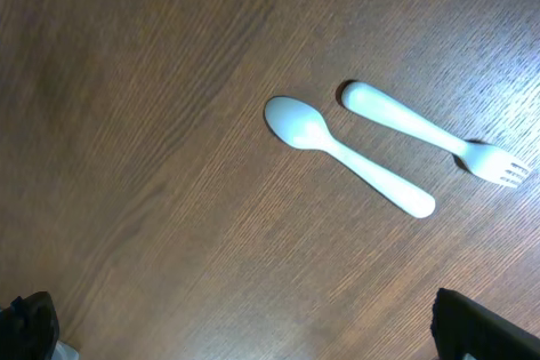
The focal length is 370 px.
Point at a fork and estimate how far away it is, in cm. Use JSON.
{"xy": [493, 165], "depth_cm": 27.7}
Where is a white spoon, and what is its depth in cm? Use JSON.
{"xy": [296, 120], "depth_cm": 28.2}
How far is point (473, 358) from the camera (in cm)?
8.0
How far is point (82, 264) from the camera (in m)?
0.36
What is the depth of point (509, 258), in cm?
31.3
